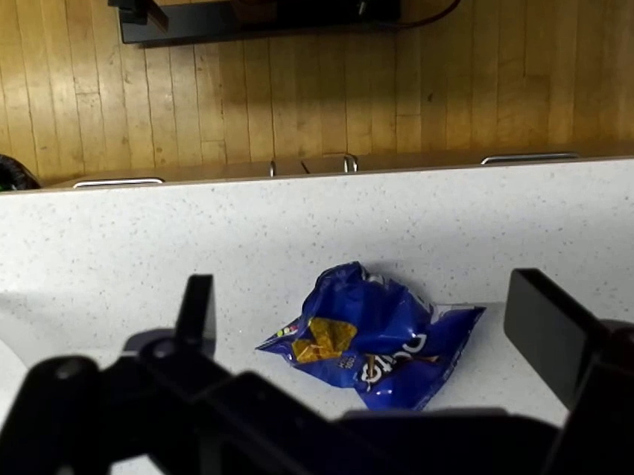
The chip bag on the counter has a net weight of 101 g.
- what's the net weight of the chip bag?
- The chip bag's net weight is 101 g.
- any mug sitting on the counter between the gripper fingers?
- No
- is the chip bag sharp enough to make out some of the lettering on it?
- Yes, partly legible
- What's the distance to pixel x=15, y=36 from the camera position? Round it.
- 123 centimetres.
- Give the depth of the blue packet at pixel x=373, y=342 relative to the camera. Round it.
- I'd say 44 centimetres.
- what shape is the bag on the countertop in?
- It's crumpled and irregular, with pointed corners sticking out.
